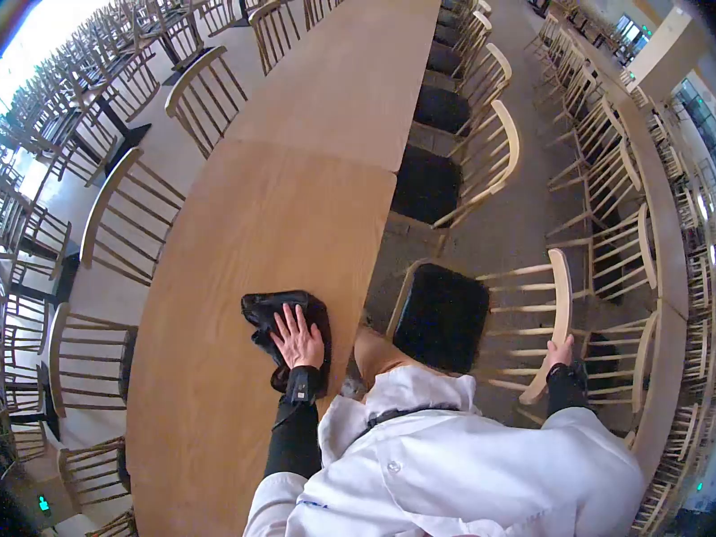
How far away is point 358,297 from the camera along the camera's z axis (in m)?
0.666

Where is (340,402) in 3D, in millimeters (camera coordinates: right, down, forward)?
(-38, 280, 528)

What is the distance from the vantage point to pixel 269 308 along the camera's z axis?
2.103ft

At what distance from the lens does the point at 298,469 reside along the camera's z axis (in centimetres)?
36.7

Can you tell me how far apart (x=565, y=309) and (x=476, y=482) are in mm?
636

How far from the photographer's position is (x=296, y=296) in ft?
2.160

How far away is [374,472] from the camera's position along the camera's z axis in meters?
0.230

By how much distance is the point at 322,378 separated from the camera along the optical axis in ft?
2.036

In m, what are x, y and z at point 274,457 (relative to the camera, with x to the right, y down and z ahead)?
(-0.141, 0.311, 0.362)

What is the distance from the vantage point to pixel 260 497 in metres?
0.235

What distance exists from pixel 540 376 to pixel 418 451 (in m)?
0.530

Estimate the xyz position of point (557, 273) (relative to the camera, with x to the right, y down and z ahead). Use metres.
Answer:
(0.566, 0.012, 0.631)

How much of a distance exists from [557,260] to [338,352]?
0.655m

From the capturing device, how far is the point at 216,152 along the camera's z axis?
938mm

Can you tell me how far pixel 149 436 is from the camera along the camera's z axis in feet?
1.713

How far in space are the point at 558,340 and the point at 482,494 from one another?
2.001 feet
